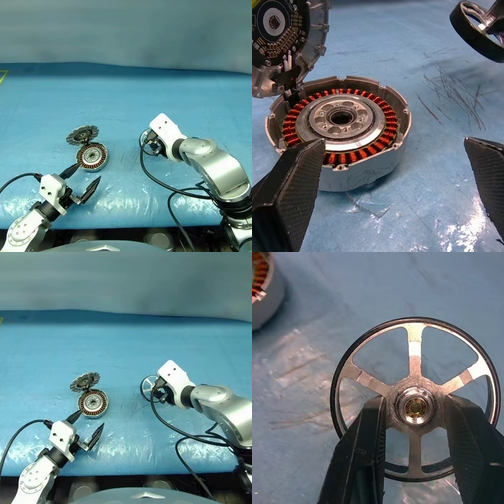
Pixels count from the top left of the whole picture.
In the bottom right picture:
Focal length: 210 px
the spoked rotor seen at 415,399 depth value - 9.7 cm
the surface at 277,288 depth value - 18.3 cm
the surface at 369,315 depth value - 20.6 cm
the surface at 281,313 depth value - 19.8 cm
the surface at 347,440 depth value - 7.0 cm
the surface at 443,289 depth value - 22.3 cm
